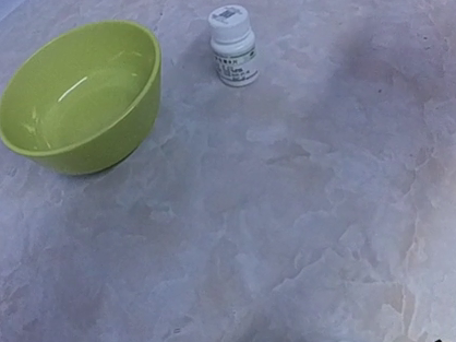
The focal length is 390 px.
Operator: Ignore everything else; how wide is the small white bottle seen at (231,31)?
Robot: 3 cm.
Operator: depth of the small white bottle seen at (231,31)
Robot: 22 cm.
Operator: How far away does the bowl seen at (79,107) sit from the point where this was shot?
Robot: 25 cm.
